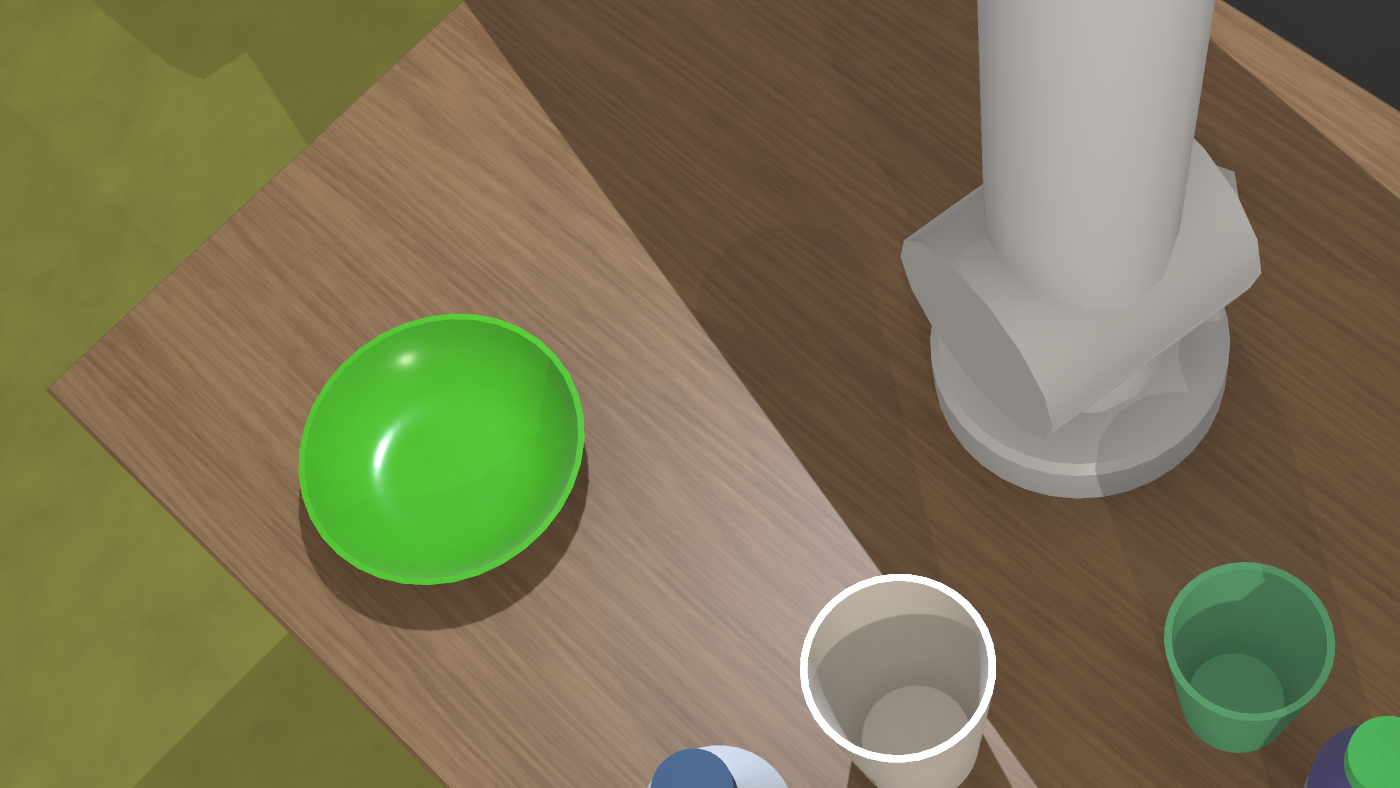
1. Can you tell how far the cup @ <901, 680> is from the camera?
929 mm.
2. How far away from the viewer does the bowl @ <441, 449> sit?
1022 mm.
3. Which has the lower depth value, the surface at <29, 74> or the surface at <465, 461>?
The surface at <465, 461>.
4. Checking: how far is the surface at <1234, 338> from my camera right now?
983 mm.
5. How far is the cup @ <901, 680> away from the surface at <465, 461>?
240 mm.
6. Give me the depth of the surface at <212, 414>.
1056 mm.
